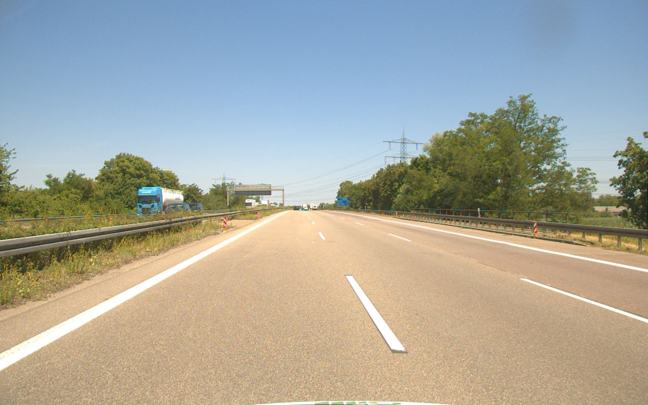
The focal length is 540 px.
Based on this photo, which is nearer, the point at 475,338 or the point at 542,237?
the point at 475,338

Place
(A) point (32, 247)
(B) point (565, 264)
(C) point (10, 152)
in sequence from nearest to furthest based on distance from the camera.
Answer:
(A) point (32, 247) → (B) point (565, 264) → (C) point (10, 152)

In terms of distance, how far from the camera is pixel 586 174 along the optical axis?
57.6m

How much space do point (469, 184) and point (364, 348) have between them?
5497 cm

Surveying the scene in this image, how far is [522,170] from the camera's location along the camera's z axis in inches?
2180

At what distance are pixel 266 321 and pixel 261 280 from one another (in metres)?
3.60

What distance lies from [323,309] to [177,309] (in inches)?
83.0

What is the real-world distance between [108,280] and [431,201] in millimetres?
60106

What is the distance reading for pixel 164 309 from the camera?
25.6 feet

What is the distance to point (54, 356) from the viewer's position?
5495 mm

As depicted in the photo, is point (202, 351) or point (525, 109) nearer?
point (202, 351)

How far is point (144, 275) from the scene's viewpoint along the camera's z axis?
11.4 meters

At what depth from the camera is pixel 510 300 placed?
8.83 metres

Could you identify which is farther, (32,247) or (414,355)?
(32,247)

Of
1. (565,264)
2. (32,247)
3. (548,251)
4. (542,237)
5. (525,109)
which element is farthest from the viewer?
(525,109)

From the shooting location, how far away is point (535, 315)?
25.1 feet

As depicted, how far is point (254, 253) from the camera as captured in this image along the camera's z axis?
16.3m

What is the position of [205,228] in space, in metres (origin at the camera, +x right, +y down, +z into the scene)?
(-6.01, 1.34, 26.36)

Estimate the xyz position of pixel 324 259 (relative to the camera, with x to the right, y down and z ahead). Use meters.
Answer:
(-0.13, 1.56, 14.78)

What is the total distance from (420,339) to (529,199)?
56.5 metres

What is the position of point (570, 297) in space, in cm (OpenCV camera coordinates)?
(405, 158, 915)

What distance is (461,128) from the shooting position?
71098 mm

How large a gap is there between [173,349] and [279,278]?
17.9ft
